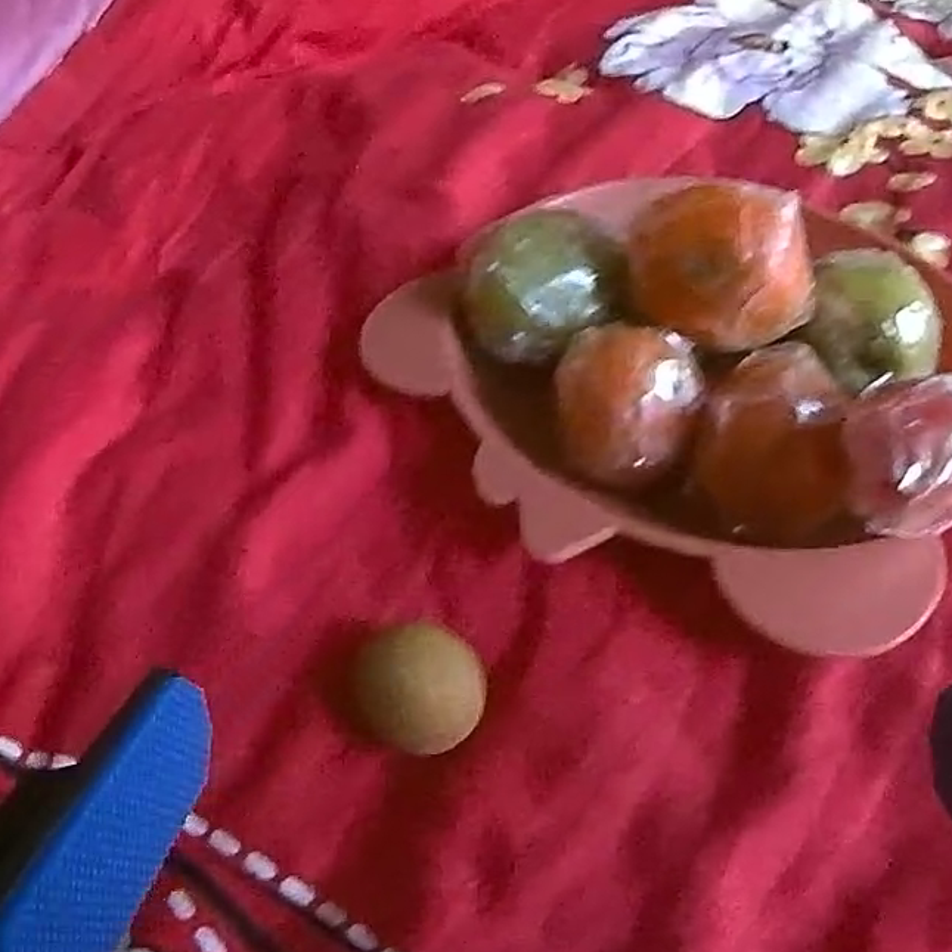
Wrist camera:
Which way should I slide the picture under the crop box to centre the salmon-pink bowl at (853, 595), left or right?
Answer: Left
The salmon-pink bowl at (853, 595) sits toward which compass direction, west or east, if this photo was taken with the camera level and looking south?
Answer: West
